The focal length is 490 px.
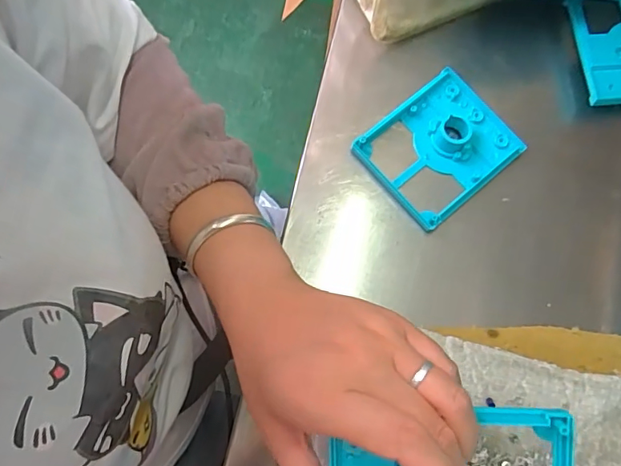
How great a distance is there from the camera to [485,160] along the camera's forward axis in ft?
1.383

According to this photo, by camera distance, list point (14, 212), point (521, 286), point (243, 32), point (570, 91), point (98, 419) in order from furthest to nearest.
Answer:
point (243, 32) > point (570, 91) > point (521, 286) > point (98, 419) > point (14, 212)

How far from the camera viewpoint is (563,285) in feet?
1.327

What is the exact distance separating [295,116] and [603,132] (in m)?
0.864

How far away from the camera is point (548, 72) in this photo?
1.488ft

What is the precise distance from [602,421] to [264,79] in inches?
45.45

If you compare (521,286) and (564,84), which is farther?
(564,84)

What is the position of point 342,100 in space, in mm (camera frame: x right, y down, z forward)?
(28, -112, 441)

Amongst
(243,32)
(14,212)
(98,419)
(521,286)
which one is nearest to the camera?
(14,212)

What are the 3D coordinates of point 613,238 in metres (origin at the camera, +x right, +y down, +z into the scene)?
(0.257, 0.006, 0.419)

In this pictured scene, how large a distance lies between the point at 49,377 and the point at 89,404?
0.075 ft

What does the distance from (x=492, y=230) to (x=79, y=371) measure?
328 millimetres

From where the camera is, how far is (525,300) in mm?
396

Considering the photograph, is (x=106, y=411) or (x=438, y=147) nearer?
(x=106, y=411)

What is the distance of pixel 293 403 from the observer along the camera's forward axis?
20.8cm

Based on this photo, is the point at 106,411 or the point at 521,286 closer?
the point at 106,411

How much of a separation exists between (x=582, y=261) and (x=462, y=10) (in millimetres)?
244

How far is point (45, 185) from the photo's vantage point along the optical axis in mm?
211

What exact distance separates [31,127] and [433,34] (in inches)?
14.58

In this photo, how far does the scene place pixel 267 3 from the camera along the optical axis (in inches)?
52.35

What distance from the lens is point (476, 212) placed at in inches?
16.27

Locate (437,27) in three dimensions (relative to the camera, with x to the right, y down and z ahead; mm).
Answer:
(115, -182, 466)

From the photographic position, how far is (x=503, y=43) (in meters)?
0.463
